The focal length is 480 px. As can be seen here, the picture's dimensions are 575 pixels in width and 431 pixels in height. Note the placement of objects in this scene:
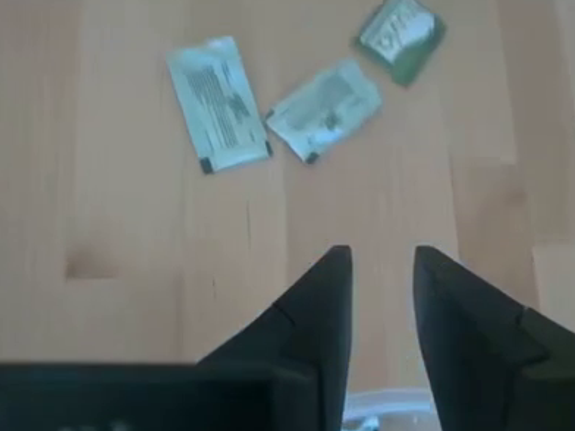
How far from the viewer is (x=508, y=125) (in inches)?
10.65

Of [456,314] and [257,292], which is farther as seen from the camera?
[257,292]

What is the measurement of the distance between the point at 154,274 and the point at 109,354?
36 mm

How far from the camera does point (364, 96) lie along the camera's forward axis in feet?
0.823

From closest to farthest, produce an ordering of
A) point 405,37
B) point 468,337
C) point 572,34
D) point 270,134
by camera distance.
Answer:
1. point 468,337
2. point 270,134
3. point 405,37
4. point 572,34

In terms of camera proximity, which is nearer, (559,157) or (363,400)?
(363,400)

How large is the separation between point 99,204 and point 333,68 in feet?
0.441

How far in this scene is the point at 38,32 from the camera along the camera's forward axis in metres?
0.224

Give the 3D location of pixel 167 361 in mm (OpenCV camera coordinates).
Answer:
(-50, 62, 211)

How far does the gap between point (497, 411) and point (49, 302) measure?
19.1cm

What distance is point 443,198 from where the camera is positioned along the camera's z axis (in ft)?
0.828

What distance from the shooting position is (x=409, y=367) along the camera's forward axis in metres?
0.232

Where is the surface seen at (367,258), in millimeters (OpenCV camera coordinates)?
(41, 22, 238)

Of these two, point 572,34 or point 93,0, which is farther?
point 572,34

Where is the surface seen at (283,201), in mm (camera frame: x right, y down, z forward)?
(-1, -7, 234)

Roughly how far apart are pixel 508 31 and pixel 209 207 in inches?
8.51

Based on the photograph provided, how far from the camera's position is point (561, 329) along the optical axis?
0.210ft

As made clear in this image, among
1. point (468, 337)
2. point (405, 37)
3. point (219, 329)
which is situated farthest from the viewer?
point (405, 37)

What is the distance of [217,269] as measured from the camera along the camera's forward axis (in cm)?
22.2

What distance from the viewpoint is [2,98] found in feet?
0.709

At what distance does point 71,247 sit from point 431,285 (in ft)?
0.560

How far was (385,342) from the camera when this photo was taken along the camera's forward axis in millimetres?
232

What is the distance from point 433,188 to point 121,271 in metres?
0.160
